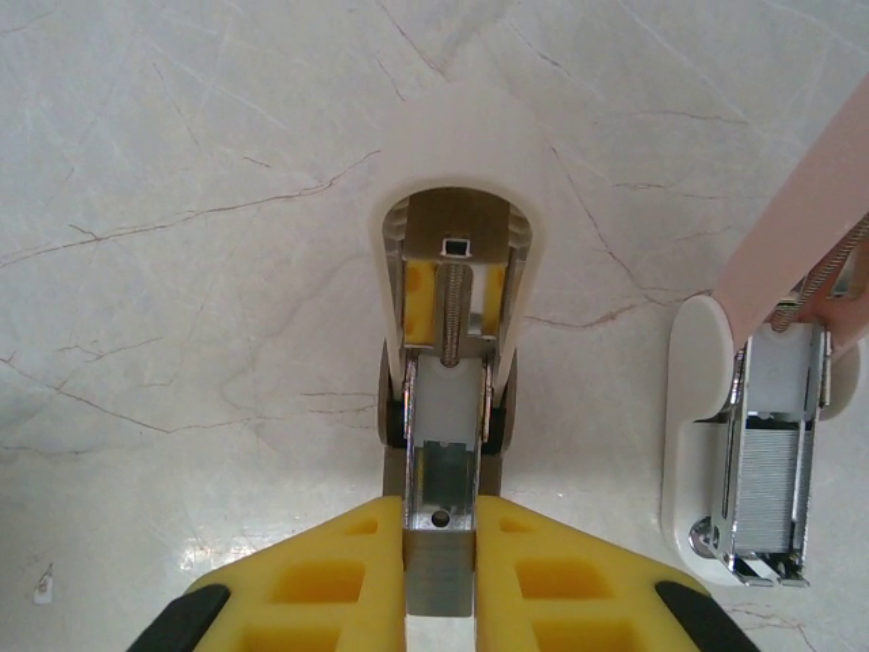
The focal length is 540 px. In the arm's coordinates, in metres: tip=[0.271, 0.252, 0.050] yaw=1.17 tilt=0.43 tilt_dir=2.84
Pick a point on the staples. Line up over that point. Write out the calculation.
Staples: pixel (441, 587)
Where the gripper would land: (436, 529)
Offset right in the picture ≈ 0.001 m
Offset up in the picture ≈ -0.009 m
Picture right, in the arm's axes = (cos(yaw), sin(yaw)) = (cos(1.17), sin(1.17)) = (0.390, 0.921)
Picture up, in the arm's axes = (-sin(yaw), cos(yaw)) = (-0.921, 0.390)
Move = offset right · picture right + offset up · picture up = 0.001 · (0.390, 0.921) + (-0.009) · (-0.921, 0.390) = (0.009, -0.003) m
New position = tip + move = (0.271, 0.252) + (0.009, -0.003) = (0.280, 0.249) m
Length of the move = √(0.009² + (-0.003)²) = 0.009 m
Lined up to begin with (within 0.02 m)? 0.009 < 0.02, so yes
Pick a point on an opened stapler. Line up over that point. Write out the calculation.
Opened stapler: pixel (456, 224)
Where the gripper would land: (436, 529)
Offset right in the picture ≈ 0.003 m
Offset up in the picture ≈ 0.048 m
Picture right, in the arm's axes = (cos(yaw), sin(yaw)) = (cos(1.17), sin(1.17)) = (0.390, 0.921)
Picture up, in the arm's axes = (-sin(yaw), cos(yaw)) = (-0.921, 0.390)
Move = offset right · picture right + offset up · picture up = 0.003 · (0.390, 0.921) + 0.048 · (-0.921, 0.390) = (-0.043, 0.021) m
New position = tip + move = (0.271, 0.252) + (-0.043, 0.021) = (0.228, 0.273) m
Length of the move = √((-0.043)² + 0.021²) = 0.048 m
Lined up to begin with (within 0.02 m)? 0.048 ≥ 0.02, so no
